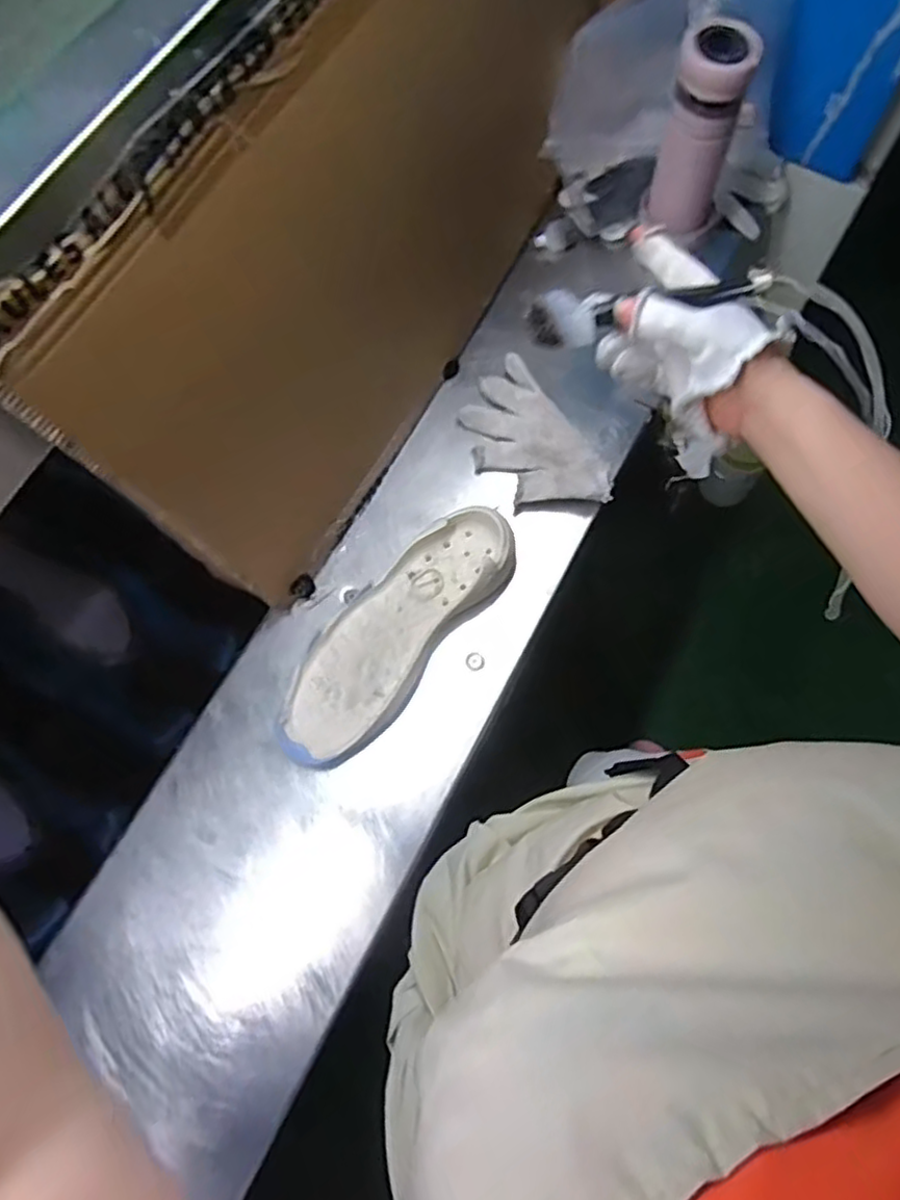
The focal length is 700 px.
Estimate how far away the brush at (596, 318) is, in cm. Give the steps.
Edge pixels: (526, 315), (766, 290)
True span across the view ≈ 15.8 cm
Apparent span = √((766 − 526)² + (315 − 290)²) = 241 px
Depth = focal length × true span ÷ apparent span = 700 × 15.8 ÷ 241 = 45.9 cm
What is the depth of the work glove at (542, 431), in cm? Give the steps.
Edge pixels: (491, 375), (598, 503)
True span across the view ≈ 17.3 cm
Apparent span = √((598 − 491)² + (503 − 375)²) = 167 px
Depth = focal length × true span ÷ apparent span = 700 × 17.3 ÷ 167 = 72.5 cm
